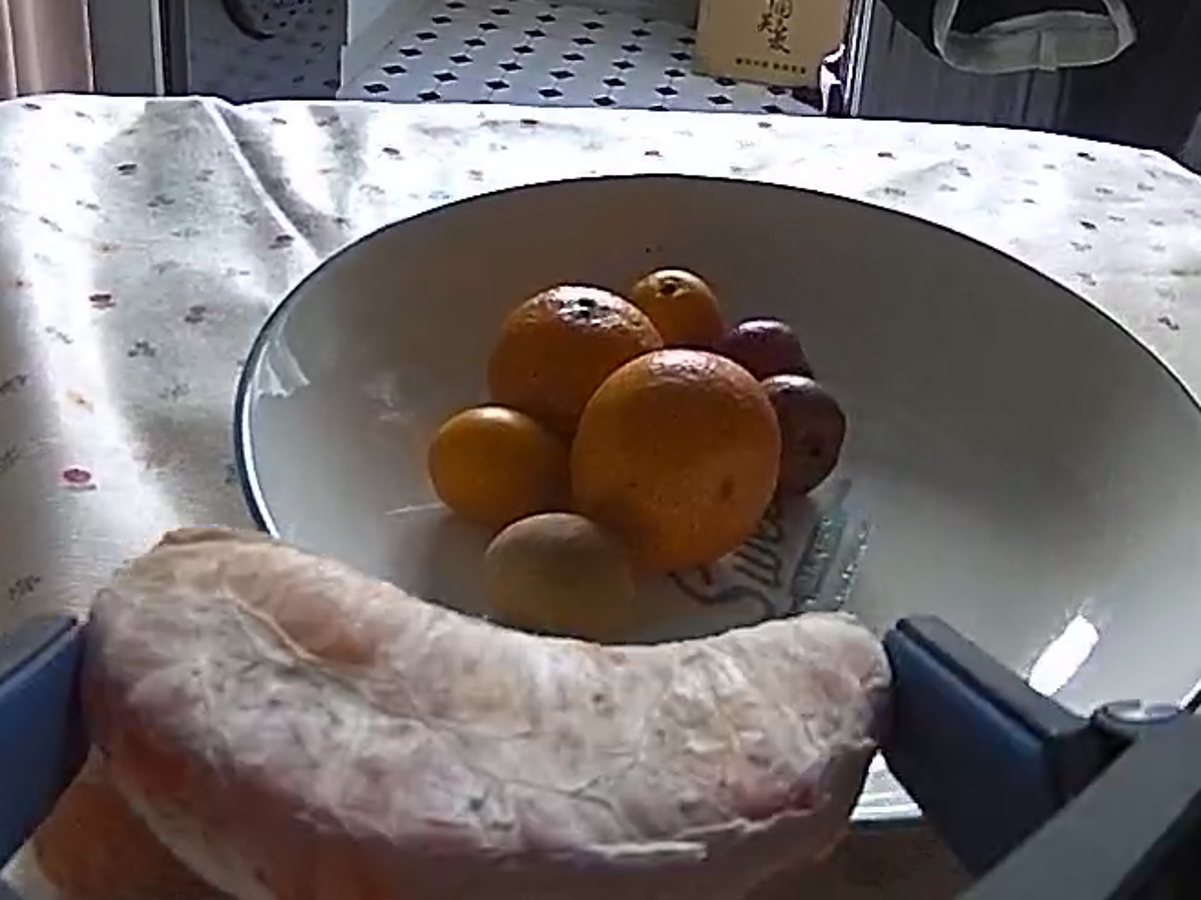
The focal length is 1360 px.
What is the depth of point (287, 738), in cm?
12.0
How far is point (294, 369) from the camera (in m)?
0.274
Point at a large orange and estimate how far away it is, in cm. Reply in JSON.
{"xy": [676, 455], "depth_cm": 25.2}
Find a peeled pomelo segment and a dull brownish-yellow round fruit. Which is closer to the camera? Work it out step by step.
Peeled pomelo segment: pixel (484, 784), depth: about 11.5 cm
Dull brownish-yellow round fruit: pixel (561, 568), depth: about 24.3 cm
Comparison: 11.5 < 24.3
Closer: peeled pomelo segment
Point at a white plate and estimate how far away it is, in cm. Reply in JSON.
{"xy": [1023, 355], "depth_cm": 31.1}
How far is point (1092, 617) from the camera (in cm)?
25.0
